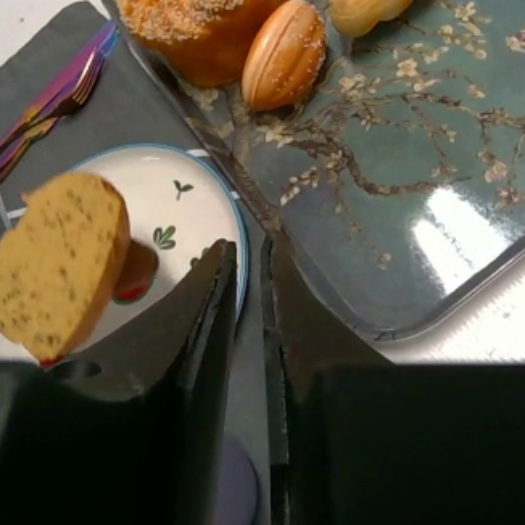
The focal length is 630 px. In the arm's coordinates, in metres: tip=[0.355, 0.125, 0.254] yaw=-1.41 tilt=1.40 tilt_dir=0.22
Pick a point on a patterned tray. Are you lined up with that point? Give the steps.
Patterned tray: at (456, 131)
Spot straight below the gripper: (407, 413)
Offset right in the image ≈ 0.047 m
Offset up in the image ≈ 0.167 m
Image right, in the arm's axes = (cos(yaw), sin(yaw)) = (cos(-1.41), sin(-1.41)) = (0.160, -0.987)
Image up, in the arm's axes = (-sin(yaw), cos(yaw)) = (0.987, 0.160)
Move = offset right × image right + offset up × image up = 0.047 × (0.160, -0.987) + 0.167 × (0.987, 0.160) = (0.172, -0.020) m
New position = tip + move = (0.355, 0.125) + (0.172, -0.020) = (0.527, 0.105) m
Distance to move = √(0.172² + (-0.020)²) = 0.173 m
Lined up (within 0.02 m)? 0.173 ≥ 0.02, so no
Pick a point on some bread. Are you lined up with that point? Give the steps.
Bread: at (58, 263)
Spot straight below the gripper: (407, 413)
Offset right in the image ≈ -0.194 m
Offset up in the image ≈ 0.086 m
Image right, in the arm's axes = (cos(yaw), sin(yaw)) = (cos(-1.41), sin(-1.41)) = (0.160, -0.987)
Image up, in the arm's axes = (-sin(yaw), cos(yaw)) = (0.987, 0.160)
Move = offset right × image right + offset up × image up = -0.194 × (0.160, -0.987) + 0.086 × (0.987, 0.160) = (0.054, 0.205) m
New position = tip + move = (0.355, 0.125) + (0.054, 0.205) = (0.409, 0.330) m
Distance to move = √(0.054² + 0.205²) = 0.212 m
Lined up (within 0.02 m)? 0.212 ≥ 0.02, so no
